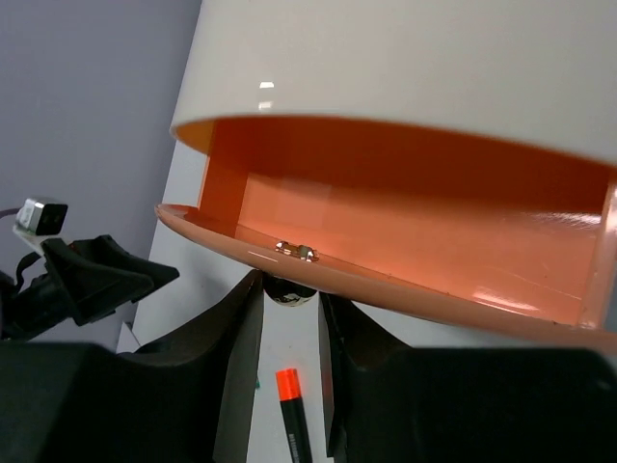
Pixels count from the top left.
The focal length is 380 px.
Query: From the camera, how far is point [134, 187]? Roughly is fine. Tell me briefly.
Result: Roughly 794mm from the viewpoint.
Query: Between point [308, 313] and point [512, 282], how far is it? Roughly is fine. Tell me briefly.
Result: 331mm
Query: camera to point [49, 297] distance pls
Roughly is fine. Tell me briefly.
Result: Around 429mm.
